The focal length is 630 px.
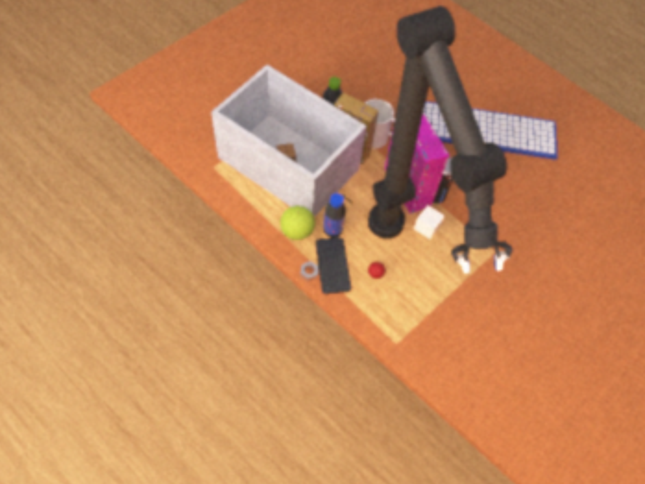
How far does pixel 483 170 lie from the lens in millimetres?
1089

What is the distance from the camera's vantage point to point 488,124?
172.6 cm

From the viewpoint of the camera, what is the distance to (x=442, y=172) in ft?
4.82

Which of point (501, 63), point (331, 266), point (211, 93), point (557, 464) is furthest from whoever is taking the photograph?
point (501, 63)

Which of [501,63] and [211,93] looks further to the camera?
[501,63]

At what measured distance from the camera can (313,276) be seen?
1.46 meters

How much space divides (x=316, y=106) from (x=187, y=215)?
3.640 feet

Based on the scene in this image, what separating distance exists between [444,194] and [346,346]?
0.88 meters

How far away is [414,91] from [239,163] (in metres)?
0.58

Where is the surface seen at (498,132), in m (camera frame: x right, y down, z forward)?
(0.480, -0.301, 1.715)

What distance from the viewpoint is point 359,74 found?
5.956ft

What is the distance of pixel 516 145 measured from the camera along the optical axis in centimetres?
169.5

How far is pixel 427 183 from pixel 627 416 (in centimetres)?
68.1

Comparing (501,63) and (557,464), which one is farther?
(501,63)

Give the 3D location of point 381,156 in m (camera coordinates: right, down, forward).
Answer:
(0.157, -0.227, 1.671)

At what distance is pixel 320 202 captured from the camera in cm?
153.7

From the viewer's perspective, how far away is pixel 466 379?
54.00 inches
